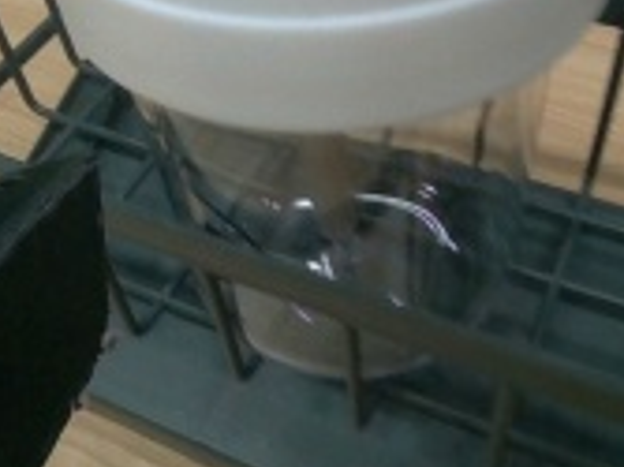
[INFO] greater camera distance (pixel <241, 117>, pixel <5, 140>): Pixel <5, 140>
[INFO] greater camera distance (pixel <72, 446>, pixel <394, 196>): Pixel <72, 446>
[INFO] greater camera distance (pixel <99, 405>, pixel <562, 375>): Pixel <99, 405>
